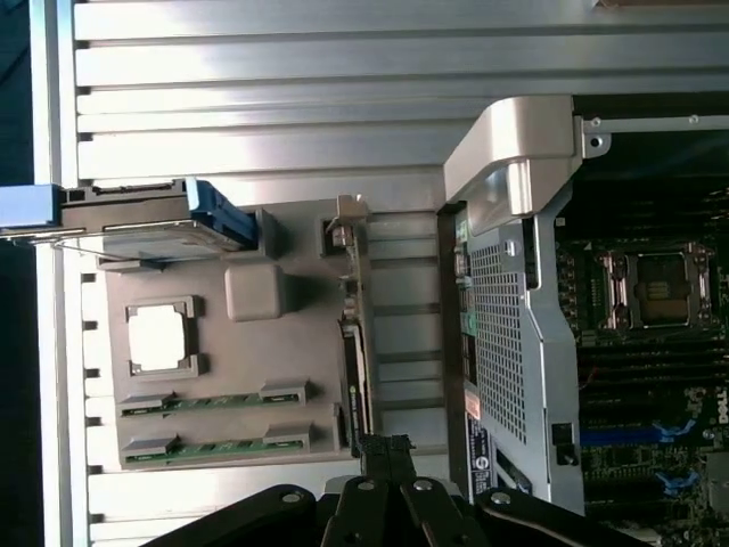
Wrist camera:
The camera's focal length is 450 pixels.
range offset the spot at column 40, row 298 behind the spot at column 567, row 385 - 6.2 in.
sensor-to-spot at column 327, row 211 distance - 14.8 in.
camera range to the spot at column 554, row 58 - 15.5 in.
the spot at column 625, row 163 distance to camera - 12.9 in.
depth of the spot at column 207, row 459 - 14.3 in.
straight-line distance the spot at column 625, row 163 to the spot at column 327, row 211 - 9.1 in.
